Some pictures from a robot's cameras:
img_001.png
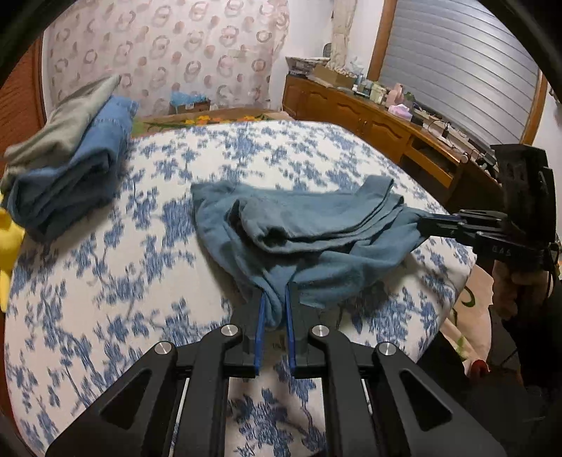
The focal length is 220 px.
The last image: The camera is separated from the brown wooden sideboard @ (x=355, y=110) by 129 centimeters.
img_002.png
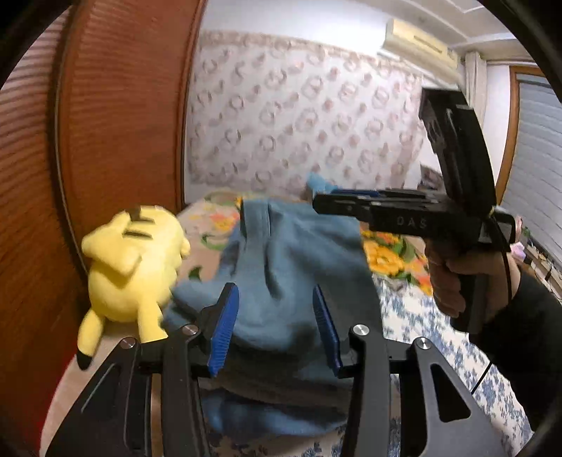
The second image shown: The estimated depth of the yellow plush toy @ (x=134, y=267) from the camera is 35 centimeters.
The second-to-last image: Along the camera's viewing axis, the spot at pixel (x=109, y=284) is 14 centimeters out.
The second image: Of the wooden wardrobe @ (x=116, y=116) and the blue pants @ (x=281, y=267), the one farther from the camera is the wooden wardrobe.
